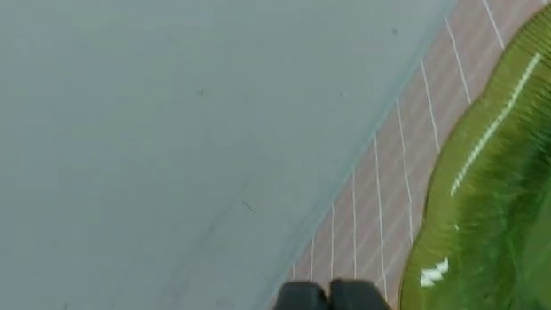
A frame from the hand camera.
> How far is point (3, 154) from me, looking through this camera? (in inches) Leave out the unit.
26.1
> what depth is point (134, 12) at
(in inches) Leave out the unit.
25.1
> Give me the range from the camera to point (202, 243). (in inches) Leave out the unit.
27.4
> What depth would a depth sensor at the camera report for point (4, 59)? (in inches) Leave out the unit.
25.2
